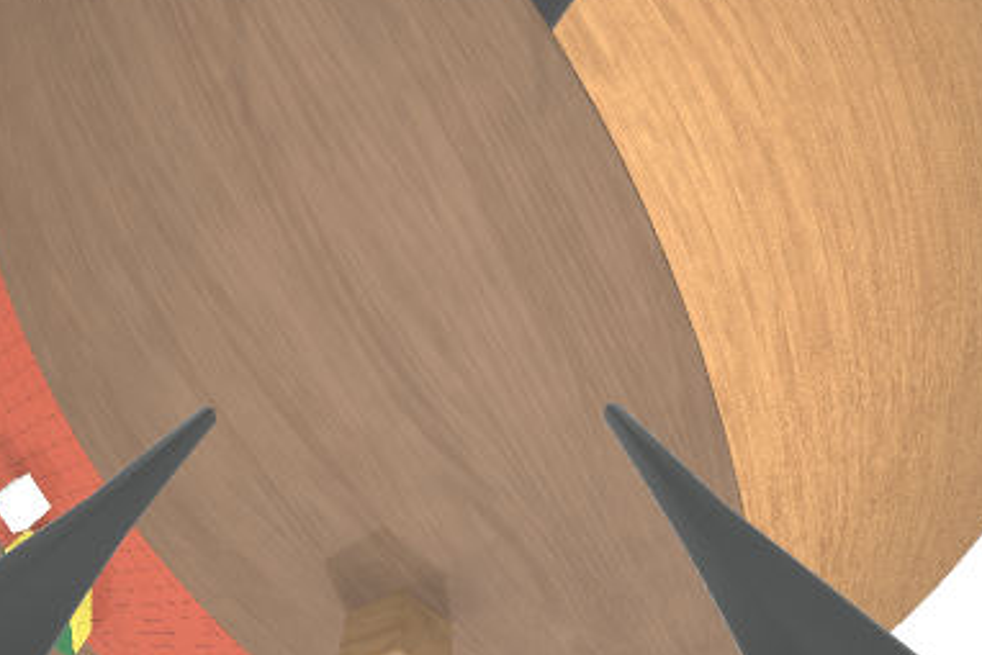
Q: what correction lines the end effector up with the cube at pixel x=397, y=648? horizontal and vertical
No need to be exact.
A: Left: 1 centimeter and down: 14 centimeters.
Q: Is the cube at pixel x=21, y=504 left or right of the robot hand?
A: Left.
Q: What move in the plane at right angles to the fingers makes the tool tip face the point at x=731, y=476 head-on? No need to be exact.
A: Right: 16 centimeters and down: 8 centimeters.
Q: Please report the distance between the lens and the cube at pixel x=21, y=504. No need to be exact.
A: 18 centimeters.
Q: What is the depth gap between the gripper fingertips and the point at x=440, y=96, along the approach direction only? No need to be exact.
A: 7 centimeters.
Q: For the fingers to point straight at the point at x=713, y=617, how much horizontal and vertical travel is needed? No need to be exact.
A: Right: 20 centimeters and down: 21 centimeters.
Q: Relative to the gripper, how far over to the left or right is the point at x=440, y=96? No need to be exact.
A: Right: 1 centimeter.
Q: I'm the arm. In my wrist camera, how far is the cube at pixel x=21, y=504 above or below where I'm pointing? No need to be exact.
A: Down: 12 centimeters.
